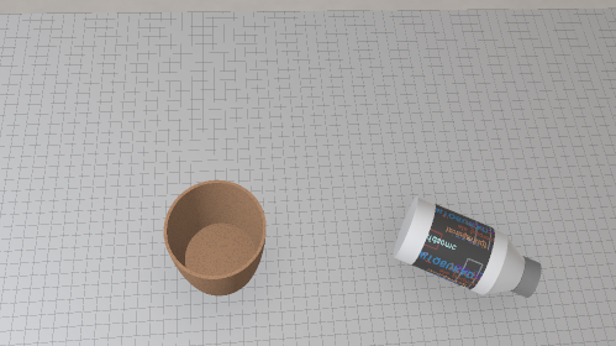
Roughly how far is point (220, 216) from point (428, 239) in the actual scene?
16.8 cm
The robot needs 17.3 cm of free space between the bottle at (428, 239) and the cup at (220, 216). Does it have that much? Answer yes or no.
no
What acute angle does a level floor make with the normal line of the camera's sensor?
68°
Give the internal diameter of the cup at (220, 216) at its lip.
6.6 cm
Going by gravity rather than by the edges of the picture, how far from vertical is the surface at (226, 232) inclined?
90°
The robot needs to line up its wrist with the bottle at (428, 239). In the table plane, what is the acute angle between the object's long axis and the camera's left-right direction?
22°
